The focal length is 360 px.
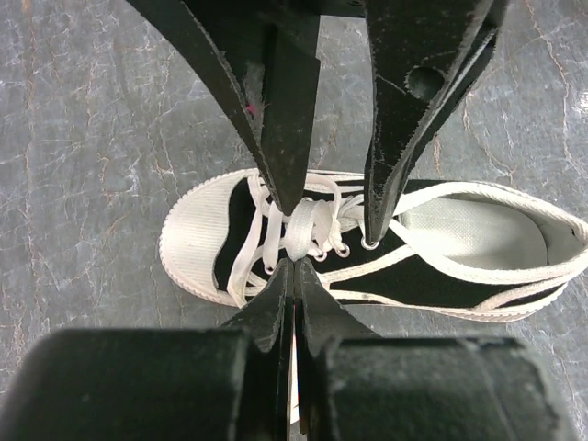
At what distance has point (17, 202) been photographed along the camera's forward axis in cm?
29.0

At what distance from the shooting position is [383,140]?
0.318ft

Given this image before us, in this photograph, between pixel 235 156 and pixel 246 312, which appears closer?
pixel 246 312

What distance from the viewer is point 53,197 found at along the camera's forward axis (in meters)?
0.288

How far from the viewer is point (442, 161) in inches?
10.46

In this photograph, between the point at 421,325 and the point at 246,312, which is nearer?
the point at 246,312

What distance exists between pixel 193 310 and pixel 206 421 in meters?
0.240

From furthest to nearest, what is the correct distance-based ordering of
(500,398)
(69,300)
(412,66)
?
(69,300)
(412,66)
(500,398)

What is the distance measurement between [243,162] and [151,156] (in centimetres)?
7.6

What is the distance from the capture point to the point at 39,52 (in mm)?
329

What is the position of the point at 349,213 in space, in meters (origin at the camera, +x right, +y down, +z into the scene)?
(0.025, -0.004, 0.179)

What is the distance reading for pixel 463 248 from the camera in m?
0.213

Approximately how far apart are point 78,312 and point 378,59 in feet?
0.909

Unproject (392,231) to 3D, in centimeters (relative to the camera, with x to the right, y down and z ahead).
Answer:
(4.6, 0.5, 17.6)

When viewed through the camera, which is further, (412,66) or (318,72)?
(318,72)

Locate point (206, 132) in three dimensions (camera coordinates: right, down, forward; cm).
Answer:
(-7.5, -7.2, 29.0)

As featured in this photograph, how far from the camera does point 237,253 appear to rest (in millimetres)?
220

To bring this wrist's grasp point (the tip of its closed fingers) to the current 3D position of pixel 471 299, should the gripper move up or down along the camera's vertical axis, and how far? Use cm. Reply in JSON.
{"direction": "down", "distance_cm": 2.0}

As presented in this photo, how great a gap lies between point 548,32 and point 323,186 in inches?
9.30

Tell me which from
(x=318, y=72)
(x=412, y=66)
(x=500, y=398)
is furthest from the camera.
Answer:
(x=318, y=72)

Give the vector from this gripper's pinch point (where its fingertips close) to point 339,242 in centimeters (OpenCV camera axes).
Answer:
(2.2, -0.8, 3.2)

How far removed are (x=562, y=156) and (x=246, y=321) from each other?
0.907 feet

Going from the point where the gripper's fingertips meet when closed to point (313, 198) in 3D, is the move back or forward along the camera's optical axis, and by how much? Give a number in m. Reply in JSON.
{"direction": "forward", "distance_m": 0.065}

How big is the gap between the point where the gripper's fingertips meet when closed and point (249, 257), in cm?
5.9

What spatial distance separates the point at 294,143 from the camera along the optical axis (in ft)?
0.470

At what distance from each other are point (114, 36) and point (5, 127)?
124 mm

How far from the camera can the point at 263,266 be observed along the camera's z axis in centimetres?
20.7
